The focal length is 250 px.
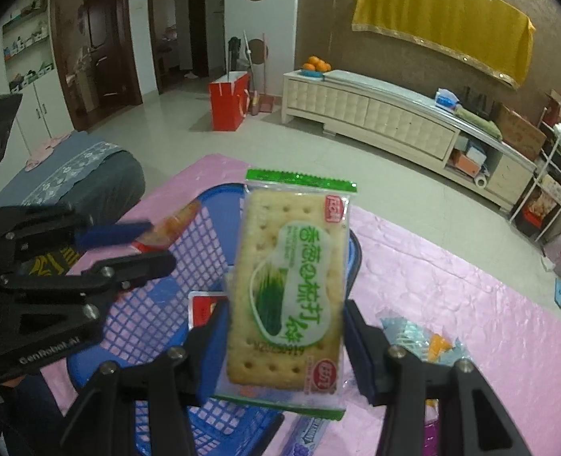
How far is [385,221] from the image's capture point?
0.412 meters

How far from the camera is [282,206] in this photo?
0.133 meters

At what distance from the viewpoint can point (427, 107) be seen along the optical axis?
106.3 centimetres

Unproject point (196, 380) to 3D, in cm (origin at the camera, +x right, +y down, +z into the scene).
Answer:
(-2.7, 4.8, 6.4)

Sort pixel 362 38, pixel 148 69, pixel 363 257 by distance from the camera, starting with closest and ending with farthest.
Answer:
pixel 363 257, pixel 362 38, pixel 148 69

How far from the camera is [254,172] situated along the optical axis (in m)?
0.148

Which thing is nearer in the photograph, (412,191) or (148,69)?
(412,191)

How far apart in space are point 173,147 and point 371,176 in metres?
1.236

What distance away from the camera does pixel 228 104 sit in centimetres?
140.7

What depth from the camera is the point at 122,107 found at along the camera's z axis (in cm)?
226.0

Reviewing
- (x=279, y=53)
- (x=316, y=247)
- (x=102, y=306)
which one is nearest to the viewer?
(x=102, y=306)

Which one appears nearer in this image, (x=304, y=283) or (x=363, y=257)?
(x=304, y=283)

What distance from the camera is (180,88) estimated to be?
2493 millimetres

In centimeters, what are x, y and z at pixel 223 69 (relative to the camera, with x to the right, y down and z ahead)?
(-77.0, -214.5, 273.6)

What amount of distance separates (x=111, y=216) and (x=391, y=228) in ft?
2.371

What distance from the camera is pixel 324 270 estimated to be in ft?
0.381

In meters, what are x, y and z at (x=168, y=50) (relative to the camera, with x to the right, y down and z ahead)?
(-1.840, -2.938, 2.919)

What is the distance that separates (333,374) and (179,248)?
207 mm

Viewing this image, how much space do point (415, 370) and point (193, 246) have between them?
0.252 m

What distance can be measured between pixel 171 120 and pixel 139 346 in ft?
6.662

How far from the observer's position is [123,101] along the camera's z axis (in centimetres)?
218.4

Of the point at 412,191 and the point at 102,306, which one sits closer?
the point at 102,306

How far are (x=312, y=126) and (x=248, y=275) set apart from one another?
5.557ft
